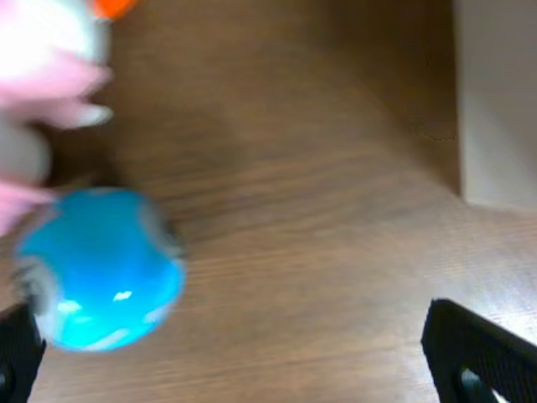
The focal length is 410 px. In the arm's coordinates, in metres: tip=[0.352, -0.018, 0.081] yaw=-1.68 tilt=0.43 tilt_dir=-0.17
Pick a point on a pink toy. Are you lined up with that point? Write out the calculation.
Pink toy: at (9, 34)
Going straight down, the gripper lands at: (227, 247)
Gap right in the picture ≈ -0.076 m
Gap up in the picture ≈ 0.081 m
Picture right, in the arm's axes = (cos(yaw), sin(yaw)) = (cos(-1.68), sin(-1.68)) = (-0.109, -0.994)
Picture up, in the arm's axes = (-sin(yaw), cos(yaw)) = (0.994, -0.109)
Move = gap right × picture right + gap up × picture up = -0.076 × (-0.109, -0.994) + 0.081 × (0.994, -0.109) = (0.089, 0.067) m
Goal = tip + move = (0.352, -0.018) + (0.089, 0.067) = (0.441, 0.049) m
Length of the move = √(0.089² + 0.067²) = 0.111 m
Lined up (within 0.02 m)? 0.111 ≥ 0.02, so no
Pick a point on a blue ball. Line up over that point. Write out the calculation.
Blue ball: at (101, 271)
Going straight down, the gripper lands at: (227, 247)
Gap right in the picture ≈ -0.042 m
Gap up in the picture ≈ 0.003 m
Picture right, in the arm's axes = (cos(yaw), sin(yaw)) = (cos(-1.68), sin(-1.68)) = (-0.109, -0.994)
Picture up, in the arm's axes = (-sin(yaw), cos(yaw)) = (0.994, -0.109)
Move = gap right × picture right + gap up × picture up = -0.042 × (-0.109, -0.994) + 0.003 × (0.994, -0.109) = (0.008, 0.041) m
Goal = tip + move = (0.352, -0.018) + (0.008, 0.041) = (0.360, 0.023) m
Length of the move = √(0.008² + 0.041²) = 0.042 m
Already lined up (within 0.02 m)? 0.042 ≥ 0.02, so no
